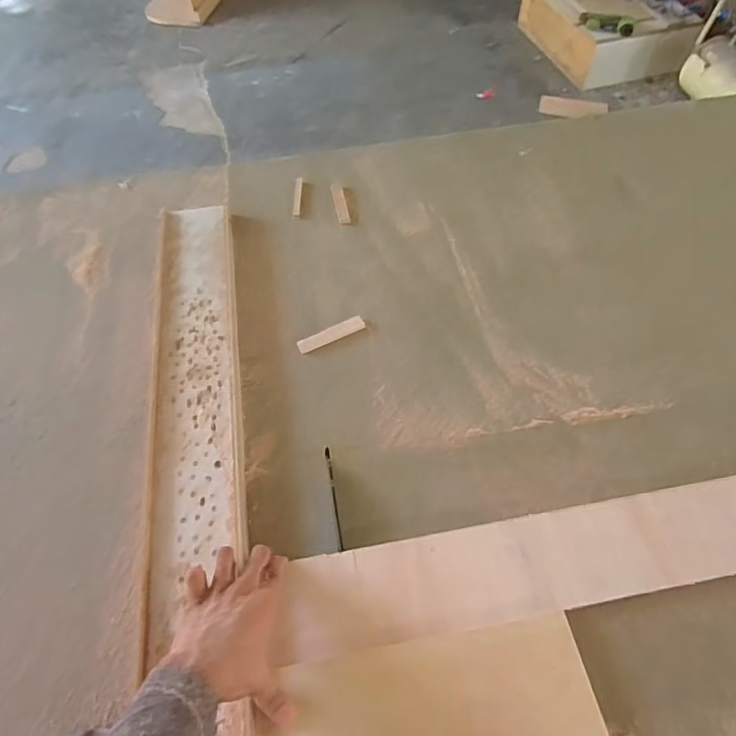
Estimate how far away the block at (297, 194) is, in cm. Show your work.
Edges: (300, 177), (296, 217)
True size: about 7.1 cm
Size in pixels = sqrt((300 - 296)^2 + (217 - 177)^2) = 40 px
Focal length: about 530 px
Distance = focal length * true size / size in pixels = 530 * 7.1 / 40 = 94.1 cm
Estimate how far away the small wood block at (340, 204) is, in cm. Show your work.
Edges: (336, 183), (346, 225)
True size: about 7.5 cm
Size in pixels = sqrt((346 - 336)^2 + (225 - 183)^2) = 43 px
Distance = focal length * true size / size in pixels = 530 * 7.5 / 43 = 92.4 cm
